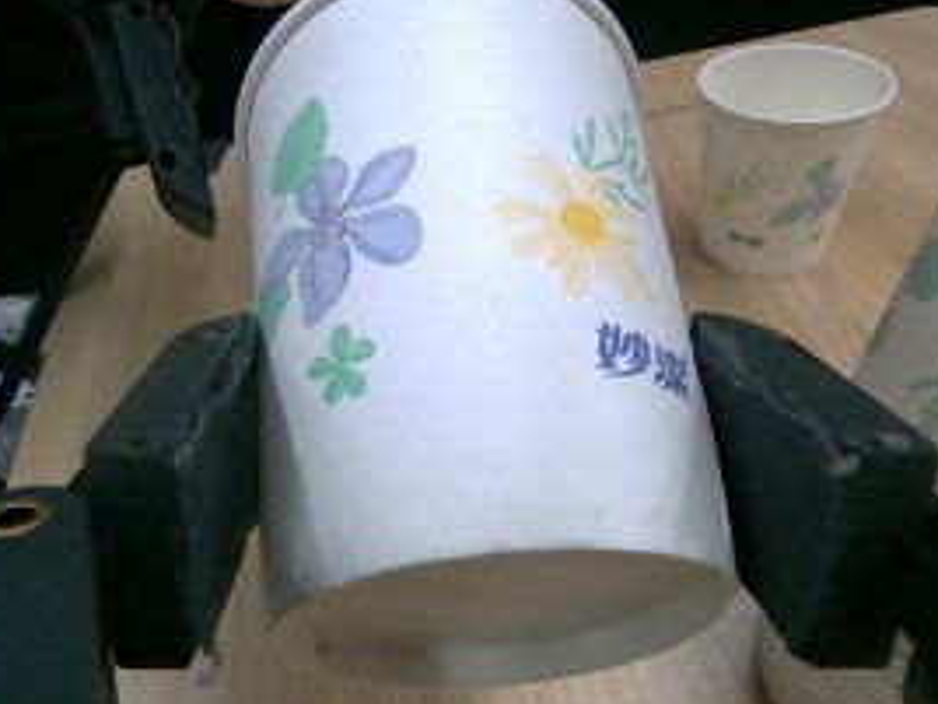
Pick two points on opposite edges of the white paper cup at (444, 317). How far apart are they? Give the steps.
Actual size ≈ 4.6 cm
Edges: (265, 335), (676, 294)
Size in pixels = sqrt((676 - 265)^2 + (335 - 294)^2) = 413 px
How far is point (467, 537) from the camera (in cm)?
6.6
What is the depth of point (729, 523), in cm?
8.4
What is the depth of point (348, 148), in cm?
8.4
